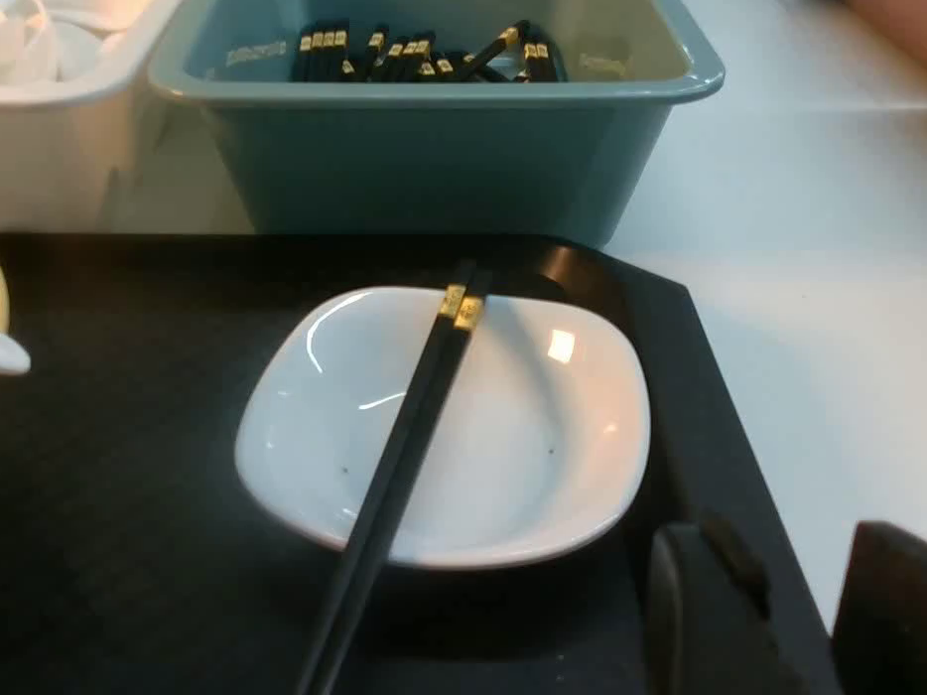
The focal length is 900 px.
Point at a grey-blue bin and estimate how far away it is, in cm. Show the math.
Position in the image: (355, 157)
Endpoints: (203, 113), (668, 113)
Size in the image = 668 - 203 = 465 px
Physical size ≈ 18.0 cm
Distance from the camera = focal length * physical size / size in the image = 900 * 18.0 / 465 = 34.8 cm
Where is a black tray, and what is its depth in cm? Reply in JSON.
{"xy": [99, 574], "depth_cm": 27.2}
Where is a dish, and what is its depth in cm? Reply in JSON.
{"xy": [528, 485], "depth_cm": 29.1}
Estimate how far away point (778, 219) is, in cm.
43.2
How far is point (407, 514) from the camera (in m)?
0.285
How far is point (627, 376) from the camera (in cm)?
28.6
